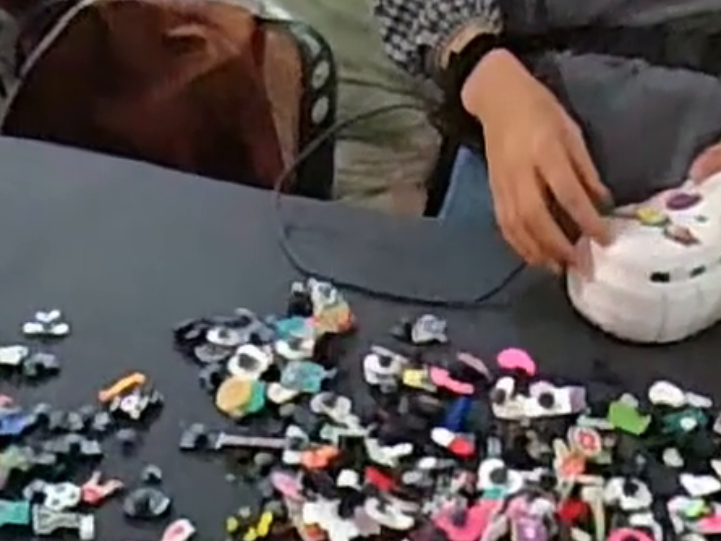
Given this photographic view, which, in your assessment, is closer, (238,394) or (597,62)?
(238,394)

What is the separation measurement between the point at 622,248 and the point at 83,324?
1.303ft

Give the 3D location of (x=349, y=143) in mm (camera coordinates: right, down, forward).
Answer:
(-22, -248, 2236)

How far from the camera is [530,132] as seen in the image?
0.853m

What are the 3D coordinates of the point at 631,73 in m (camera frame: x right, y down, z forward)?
(0.226, -0.164, 0.950)

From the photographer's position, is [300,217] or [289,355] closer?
[289,355]

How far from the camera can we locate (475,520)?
63.9 cm

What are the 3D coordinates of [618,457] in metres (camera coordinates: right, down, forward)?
(0.161, 0.117, 0.707)

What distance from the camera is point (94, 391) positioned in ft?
2.454

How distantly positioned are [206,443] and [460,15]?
0.432 meters

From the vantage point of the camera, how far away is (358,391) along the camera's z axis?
0.769 meters

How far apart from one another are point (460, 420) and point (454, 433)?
0.053 feet

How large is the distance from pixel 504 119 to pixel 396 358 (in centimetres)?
20.8

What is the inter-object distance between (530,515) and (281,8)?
6.460ft

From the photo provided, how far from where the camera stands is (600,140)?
928 mm

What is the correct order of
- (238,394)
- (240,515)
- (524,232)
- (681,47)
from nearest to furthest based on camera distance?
1. (240,515)
2. (238,394)
3. (524,232)
4. (681,47)

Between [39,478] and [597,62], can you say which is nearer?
[39,478]

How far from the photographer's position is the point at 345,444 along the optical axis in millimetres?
679

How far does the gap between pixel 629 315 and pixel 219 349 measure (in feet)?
0.988

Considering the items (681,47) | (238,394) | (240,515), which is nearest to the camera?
(240,515)

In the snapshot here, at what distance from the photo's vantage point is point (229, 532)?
0.633 metres

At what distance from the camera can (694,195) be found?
2.853ft

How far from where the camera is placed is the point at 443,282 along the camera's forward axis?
0.934 m
